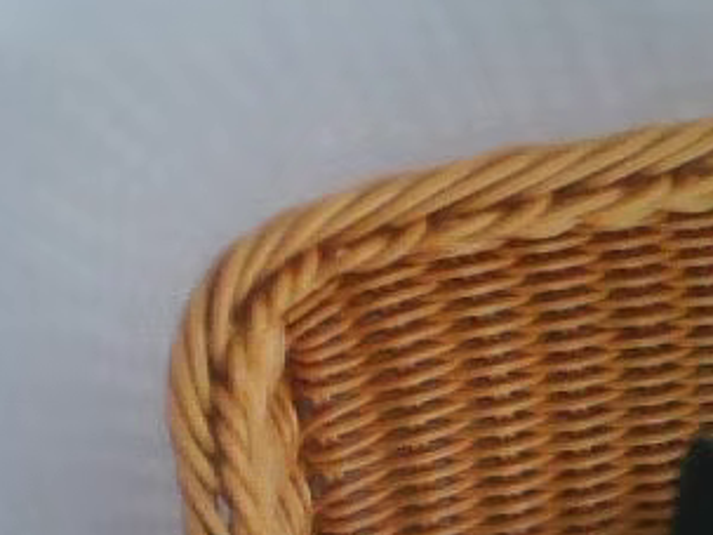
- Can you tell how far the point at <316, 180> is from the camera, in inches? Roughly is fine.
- Its depth is about 12 inches.
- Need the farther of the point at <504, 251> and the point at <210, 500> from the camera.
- I think the point at <504, 251>.
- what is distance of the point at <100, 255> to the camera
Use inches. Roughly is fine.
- Around 12 inches.
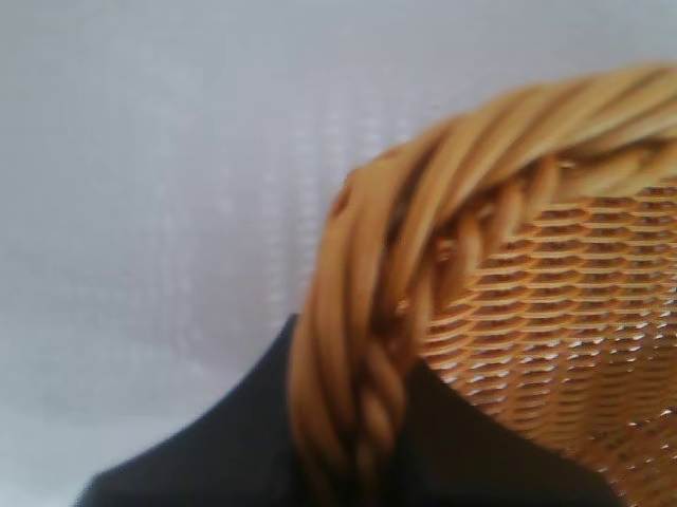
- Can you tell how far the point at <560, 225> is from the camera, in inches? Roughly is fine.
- Its depth is about 7 inches.
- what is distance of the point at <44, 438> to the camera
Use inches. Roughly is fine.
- Around 7 inches.
